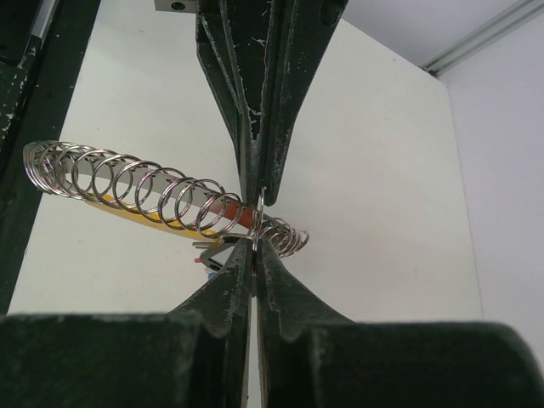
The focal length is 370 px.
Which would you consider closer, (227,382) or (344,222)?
(227,382)

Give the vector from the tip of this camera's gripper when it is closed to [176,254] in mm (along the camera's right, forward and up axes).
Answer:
(-92, 229, -36)

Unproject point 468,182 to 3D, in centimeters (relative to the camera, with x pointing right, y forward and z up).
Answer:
(39.5, 74.6, 4.3)

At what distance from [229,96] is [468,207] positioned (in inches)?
27.72

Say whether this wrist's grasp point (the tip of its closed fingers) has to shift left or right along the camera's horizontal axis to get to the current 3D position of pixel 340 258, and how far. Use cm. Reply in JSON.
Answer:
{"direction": "right", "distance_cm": 10.1}

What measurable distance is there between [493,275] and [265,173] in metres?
0.665

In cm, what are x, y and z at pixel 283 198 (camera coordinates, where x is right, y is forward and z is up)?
(1.4, 48.1, 0.7)

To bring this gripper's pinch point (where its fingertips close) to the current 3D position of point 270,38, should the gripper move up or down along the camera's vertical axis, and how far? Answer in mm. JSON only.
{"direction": "up", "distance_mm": 73}

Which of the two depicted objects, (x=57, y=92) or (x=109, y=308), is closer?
(x=109, y=308)

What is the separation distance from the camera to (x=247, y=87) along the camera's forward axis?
0.423ft

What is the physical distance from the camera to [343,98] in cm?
61.5

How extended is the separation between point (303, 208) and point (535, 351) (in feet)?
1.454

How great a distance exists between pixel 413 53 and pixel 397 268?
0.538 m

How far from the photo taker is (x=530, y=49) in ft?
2.301

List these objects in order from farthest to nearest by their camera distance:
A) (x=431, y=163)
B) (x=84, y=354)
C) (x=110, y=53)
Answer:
(x=431, y=163), (x=110, y=53), (x=84, y=354)

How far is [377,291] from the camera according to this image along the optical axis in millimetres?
528

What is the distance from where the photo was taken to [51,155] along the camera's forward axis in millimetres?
133

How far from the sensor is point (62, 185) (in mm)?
136

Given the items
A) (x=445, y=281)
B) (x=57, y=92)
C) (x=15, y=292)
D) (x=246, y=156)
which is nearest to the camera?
(x=246, y=156)

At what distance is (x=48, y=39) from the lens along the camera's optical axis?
0.374 meters

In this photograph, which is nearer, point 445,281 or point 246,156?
point 246,156

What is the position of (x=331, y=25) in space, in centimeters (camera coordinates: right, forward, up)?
(2.0, 12.3, 6.0)

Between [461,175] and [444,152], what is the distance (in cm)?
6.5

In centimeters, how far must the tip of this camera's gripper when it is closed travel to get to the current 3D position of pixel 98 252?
24.5

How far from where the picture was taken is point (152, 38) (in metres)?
0.438

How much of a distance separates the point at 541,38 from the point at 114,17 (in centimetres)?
74.1

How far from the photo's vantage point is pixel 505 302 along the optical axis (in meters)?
0.637
